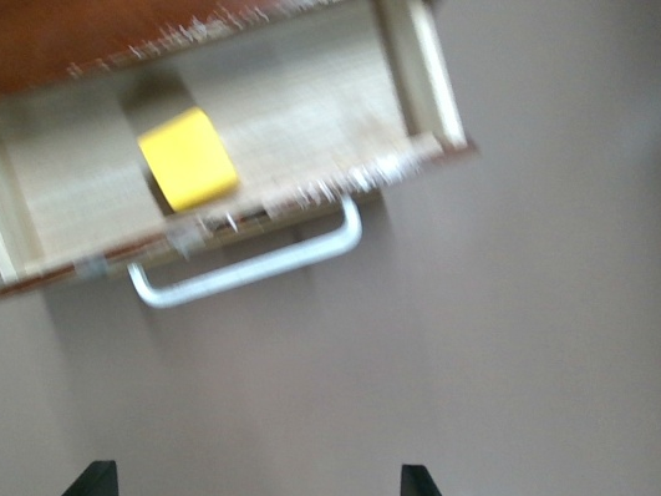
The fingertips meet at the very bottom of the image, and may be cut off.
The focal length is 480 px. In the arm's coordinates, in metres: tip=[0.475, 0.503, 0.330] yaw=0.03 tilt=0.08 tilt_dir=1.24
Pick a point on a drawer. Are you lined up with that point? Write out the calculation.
Drawer: pixel (330, 105)
Spot straight below the gripper: (273, 345)
Offset right in the picture ≈ 0.048 m
Offset up in the picture ≈ 0.200 m
Picture right, in the arm's axes = (cos(yaw), sin(yaw)) = (cos(0.03), sin(0.03)) = (1.000, 0.030)
Picture up, in the arm's axes = (-sin(yaw), cos(yaw)) = (-0.030, 1.000)
Move = offset right · picture right + offset up · picture up = 0.048 · (1.000, 0.030) + 0.200 · (-0.030, 1.000) = (0.042, 0.201) m
New position = tip + move = (0.475, 0.503) + (0.042, 0.201) = (0.517, 0.704) m
Length of the move = √(0.042² + 0.201²) = 0.205 m
Lined up (within 0.02 m)? 0.205 ≥ 0.02, so no
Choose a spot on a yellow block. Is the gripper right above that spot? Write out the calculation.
Yellow block: pixel (186, 155)
Spot straight below the gripper: (273, 345)
Offset right in the picture ≈ -0.054 m
Offset up in the picture ≈ 0.152 m
Picture right, in the arm's axes = (cos(yaw), sin(yaw)) = (cos(0.03), sin(0.03)) = (1.000, 0.030)
Picture up, in the arm's axes = (-sin(yaw), cos(yaw)) = (-0.030, 1.000)
Move = offset right · picture right + offset up · picture up = -0.054 · (1.000, 0.030) + 0.152 · (-0.030, 1.000) = (-0.059, 0.150) m
New position = tip + move = (0.475, 0.503) + (-0.059, 0.150) = (0.416, 0.653) m
Length of the move = √((-0.059)² + 0.150²) = 0.161 m
Lined up (within 0.02 m)? 0.161 ≥ 0.02, so no
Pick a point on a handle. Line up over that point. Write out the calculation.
Handle: pixel (315, 249)
Spot straight below the gripper: (273, 345)
Offset right in the picture ≈ 0.033 m
Offset up in the picture ≈ 0.088 m
Picture right, in the arm's axes = (cos(yaw), sin(yaw)) = (cos(0.03), sin(0.03)) = (1.000, 0.030)
Picture up, in the arm's axes = (-sin(yaw), cos(yaw)) = (-0.030, 1.000)
Move = offset right · picture right + offset up · picture up = 0.033 · (1.000, 0.030) + 0.088 · (-0.030, 1.000) = (0.030, 0.089) m
New position = tip + move = (0.475, 0.503) + (0.030, 0.089) = (0.505, 0.592) m
Length of the move = √(0.030² + 0.089²) = 0.094 m
Lined up to begin with (within 0.02 m)? 0.094 ≥ 0.02, so no
